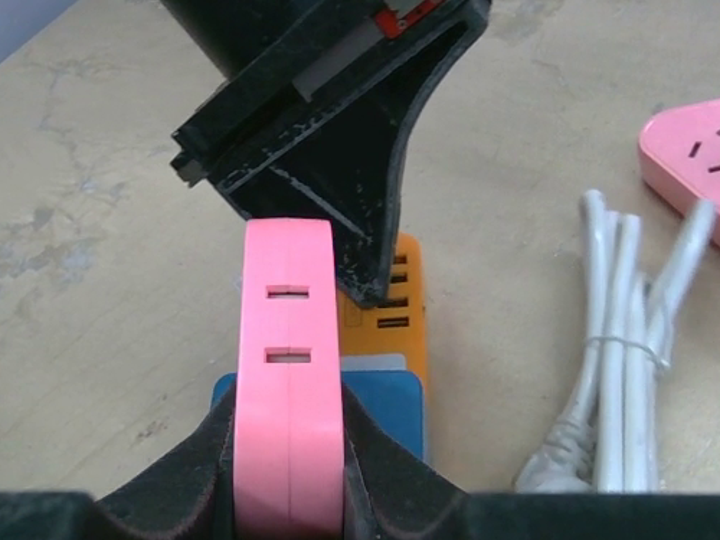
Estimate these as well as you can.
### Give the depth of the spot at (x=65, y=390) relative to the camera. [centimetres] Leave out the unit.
28.8

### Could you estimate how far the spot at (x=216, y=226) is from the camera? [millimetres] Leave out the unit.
342

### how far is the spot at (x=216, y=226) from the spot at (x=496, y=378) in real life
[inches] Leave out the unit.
6.7

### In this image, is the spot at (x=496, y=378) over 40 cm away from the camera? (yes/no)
no

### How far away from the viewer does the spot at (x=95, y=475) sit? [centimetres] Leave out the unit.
25.9

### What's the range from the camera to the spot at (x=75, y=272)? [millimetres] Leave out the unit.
335

